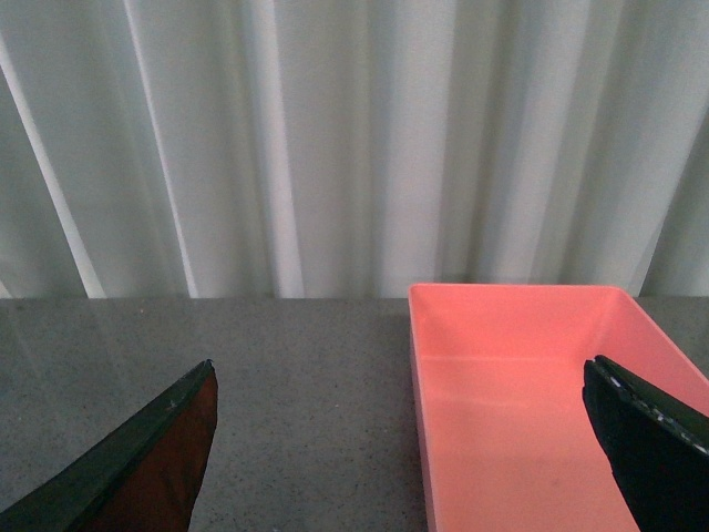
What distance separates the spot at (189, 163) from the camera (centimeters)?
About 57.7cm from the camera.
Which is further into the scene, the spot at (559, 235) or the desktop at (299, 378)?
The spot at (559, 235) is further.
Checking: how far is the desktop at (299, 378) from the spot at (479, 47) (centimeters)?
My estimate is 44.9cm.
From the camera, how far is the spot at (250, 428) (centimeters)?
45.9cm.
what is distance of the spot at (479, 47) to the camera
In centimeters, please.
I'd say 52.2cm.
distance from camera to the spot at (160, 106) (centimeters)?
It's about 52.5cm away.
